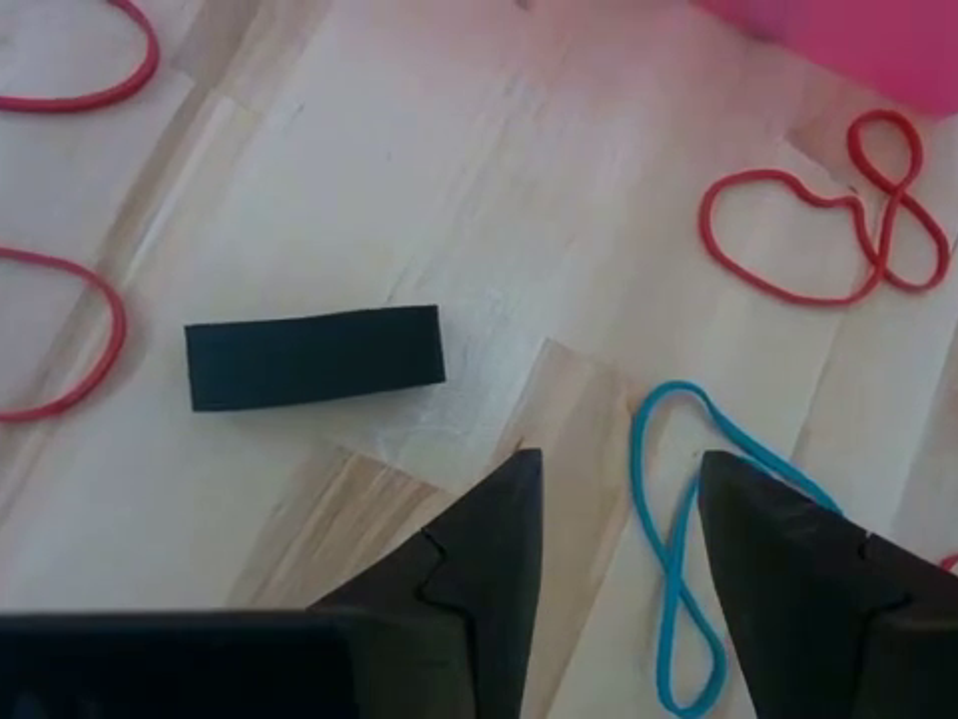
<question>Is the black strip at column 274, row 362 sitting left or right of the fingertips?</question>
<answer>left</answer>
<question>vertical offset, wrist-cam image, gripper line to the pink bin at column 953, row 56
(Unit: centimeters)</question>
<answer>up 7.7</answer>
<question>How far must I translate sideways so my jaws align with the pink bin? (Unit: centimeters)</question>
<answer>right 10.5</answer>
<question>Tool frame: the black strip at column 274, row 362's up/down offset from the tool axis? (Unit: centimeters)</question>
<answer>up 0.8</answer>
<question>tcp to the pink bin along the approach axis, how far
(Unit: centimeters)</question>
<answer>11.4</answer>
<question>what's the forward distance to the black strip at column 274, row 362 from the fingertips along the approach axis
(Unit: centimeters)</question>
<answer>3.4</answer>
